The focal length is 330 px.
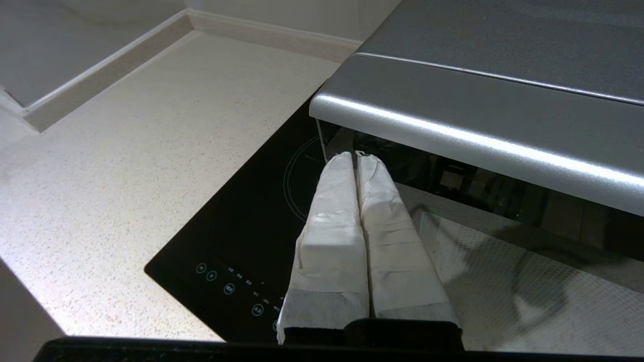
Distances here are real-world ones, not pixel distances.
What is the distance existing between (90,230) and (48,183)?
0.539 feet

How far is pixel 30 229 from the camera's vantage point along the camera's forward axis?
480 millimetres

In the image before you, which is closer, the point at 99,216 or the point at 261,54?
the point at 99,216

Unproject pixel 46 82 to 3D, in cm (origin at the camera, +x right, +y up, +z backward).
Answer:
(-54.9, 19.6, -63.2)

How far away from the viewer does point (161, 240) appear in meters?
0.429

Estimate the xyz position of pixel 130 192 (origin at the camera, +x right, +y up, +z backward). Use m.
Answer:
(-0.297, -0.016, -0.494)

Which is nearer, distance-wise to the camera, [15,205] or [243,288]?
[243,288]

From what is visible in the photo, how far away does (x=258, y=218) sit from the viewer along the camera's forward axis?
0.417 m

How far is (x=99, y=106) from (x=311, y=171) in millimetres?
509

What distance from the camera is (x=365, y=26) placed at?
541 millimetres

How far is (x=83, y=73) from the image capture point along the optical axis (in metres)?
0.674

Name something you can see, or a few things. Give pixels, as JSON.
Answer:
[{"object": "dark glass door", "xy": [503, 236]}]

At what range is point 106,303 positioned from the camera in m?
0.386

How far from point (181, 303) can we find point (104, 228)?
0.189 meters

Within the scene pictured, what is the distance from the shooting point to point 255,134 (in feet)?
1.718

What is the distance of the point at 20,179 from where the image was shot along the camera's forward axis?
556 mm

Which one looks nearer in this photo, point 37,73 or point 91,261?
point 91,261

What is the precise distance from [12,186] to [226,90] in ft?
1.310
